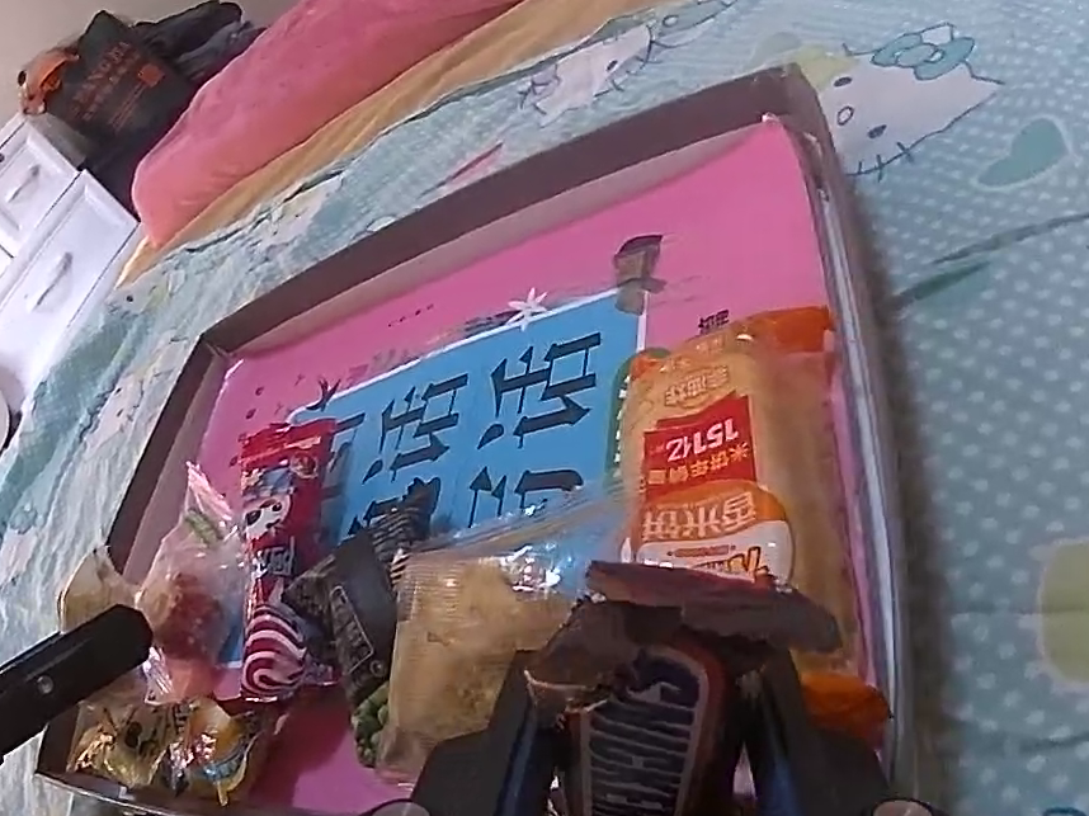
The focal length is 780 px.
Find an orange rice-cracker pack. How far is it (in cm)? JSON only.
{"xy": [726, 439], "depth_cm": 15.8}
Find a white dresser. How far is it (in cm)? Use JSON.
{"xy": [20, 245], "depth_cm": 111.8}
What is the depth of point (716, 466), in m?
0.155
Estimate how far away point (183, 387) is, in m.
0.323
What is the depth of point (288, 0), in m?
2.349
